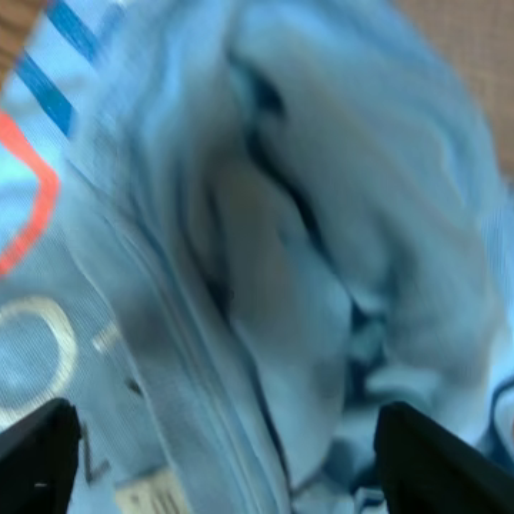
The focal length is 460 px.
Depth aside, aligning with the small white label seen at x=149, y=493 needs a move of 18 mm left and 28 mm down.
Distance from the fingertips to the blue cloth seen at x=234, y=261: 39 mm.
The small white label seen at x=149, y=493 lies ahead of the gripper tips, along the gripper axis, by 6 mm.
